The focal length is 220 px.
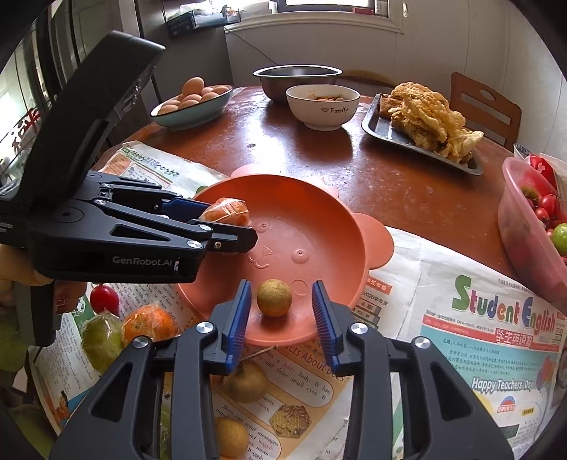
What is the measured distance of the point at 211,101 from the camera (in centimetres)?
32.9

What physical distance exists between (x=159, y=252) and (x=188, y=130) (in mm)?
384

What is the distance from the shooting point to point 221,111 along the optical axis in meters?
0.392

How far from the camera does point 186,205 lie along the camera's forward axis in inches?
6.16

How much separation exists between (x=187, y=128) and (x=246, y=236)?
1.119 ft

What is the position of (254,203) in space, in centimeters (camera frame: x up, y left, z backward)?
(2.8, 2.4, -19.7)

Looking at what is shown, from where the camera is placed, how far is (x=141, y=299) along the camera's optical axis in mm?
152

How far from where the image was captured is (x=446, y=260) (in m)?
0.147

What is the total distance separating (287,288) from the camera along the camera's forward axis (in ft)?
0.433

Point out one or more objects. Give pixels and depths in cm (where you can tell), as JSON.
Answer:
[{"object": "orange-pink bear-shaped bowl", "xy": [319, 198], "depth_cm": 17.7}, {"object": "green fruit", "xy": [101, 340]}, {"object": "cherry tomato", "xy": [105, 299], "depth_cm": 13.1}, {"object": "newspaper", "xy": [489, 318]}, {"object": "egg bowl", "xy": [193, 110], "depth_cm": 32.4}, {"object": "small brown longan", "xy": [274, 297], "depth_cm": 12.8}]

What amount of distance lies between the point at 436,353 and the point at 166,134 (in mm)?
501

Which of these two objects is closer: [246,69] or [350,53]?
[350,53]

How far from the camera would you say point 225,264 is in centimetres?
16.6

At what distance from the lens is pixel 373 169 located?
0.238 meters

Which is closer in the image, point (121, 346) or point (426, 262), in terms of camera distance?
point (121, 346)

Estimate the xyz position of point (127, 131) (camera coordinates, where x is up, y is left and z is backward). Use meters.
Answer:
(0.471, 0.707, -0.731)

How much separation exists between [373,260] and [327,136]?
0.230 metres

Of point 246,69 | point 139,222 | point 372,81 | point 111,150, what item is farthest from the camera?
point 246,69
